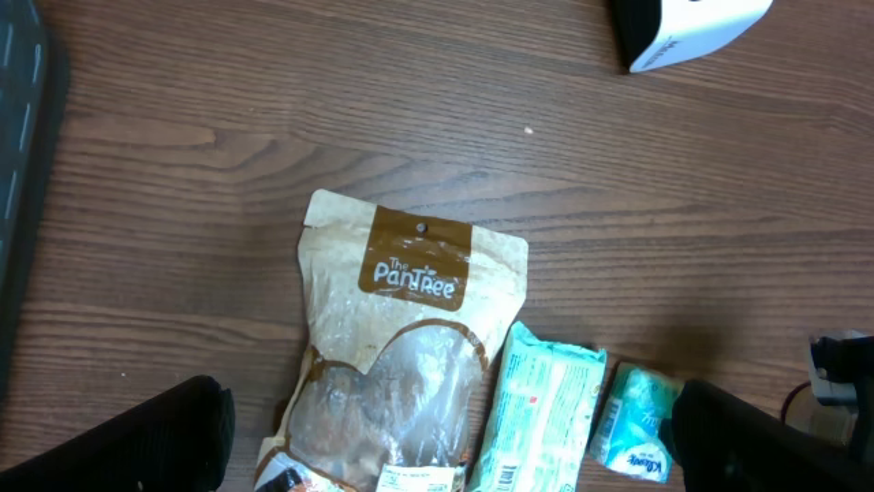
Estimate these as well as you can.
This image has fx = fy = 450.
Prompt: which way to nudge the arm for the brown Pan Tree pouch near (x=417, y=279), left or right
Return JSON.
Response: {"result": "left"}

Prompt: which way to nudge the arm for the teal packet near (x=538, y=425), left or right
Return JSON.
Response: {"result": "right"}

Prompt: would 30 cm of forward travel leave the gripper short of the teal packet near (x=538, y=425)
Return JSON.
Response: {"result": false}

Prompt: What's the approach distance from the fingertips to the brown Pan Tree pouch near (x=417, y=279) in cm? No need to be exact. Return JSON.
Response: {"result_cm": 18}

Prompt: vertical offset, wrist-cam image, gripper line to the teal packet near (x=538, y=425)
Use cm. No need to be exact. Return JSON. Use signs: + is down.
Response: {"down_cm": 17}

